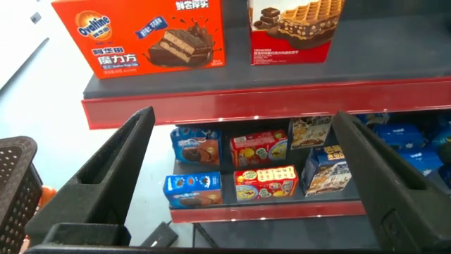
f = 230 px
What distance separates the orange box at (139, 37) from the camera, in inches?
roughly 10.0 inches
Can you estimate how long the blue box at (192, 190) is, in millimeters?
roughly 124 millimeters
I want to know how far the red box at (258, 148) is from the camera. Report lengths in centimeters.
roughly 58.9 centimeters
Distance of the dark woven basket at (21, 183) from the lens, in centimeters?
roughly 27.4 centimeters
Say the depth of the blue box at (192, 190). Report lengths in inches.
roughly 20.0 inches
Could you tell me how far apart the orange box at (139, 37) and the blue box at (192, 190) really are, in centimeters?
roughly 34.7 centimeters
